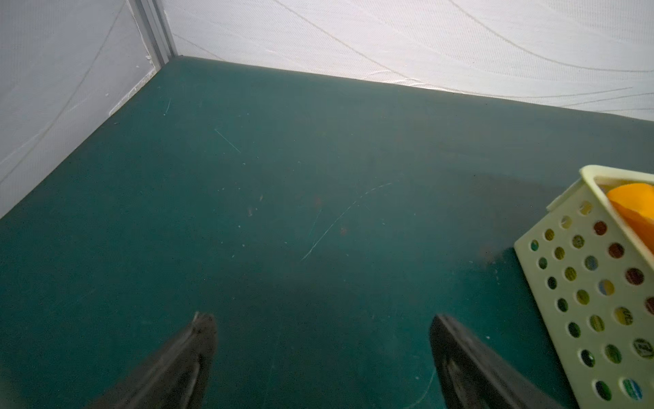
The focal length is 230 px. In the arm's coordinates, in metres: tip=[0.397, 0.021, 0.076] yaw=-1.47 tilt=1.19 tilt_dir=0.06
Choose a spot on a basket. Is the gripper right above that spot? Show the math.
Basket: at (587, 261)
Spot straight below the gripper: (313, 356)
Offset right in the picture ≈ 0.175 m
Offset up in the picture ≈ 0.044 m
Picture right, in the arm's axes = (cos(yaw), sin(yaw)) = (cos(-1.47), sin(-1.47)) = (0.101, -0.995)
Picture up, in the arm's axes = (-sin(yaw), cos(yaw)) = (0.995, 0.101)
Move = offset right × picture right + offset up × picture up = 0.175 × (0.101, -0.995) + 0.044 × (0.995, 0.101) = (0.061, -0.170) m
Target = tip + move = (0.397, 0.021) + (0.061, -0.170) = (0.458, -0.149) m
Distance to move = √(0.061² + (-0.170)²) = 0.181 m
Lined up (within 0.02 m)? 0.181 ≥ 0.02, so no
